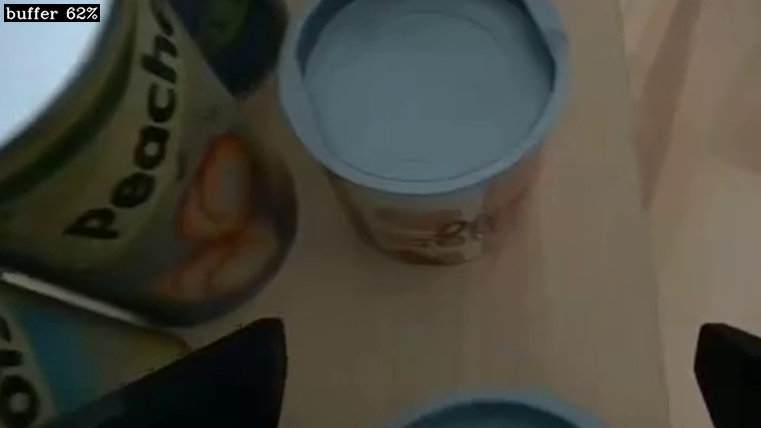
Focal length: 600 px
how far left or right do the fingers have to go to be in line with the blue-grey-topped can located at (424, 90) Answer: 16 millimeters to the left
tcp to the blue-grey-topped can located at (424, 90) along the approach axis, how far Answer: 43 millimeters
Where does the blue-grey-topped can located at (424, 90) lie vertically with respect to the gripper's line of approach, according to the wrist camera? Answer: 43 millimeters up
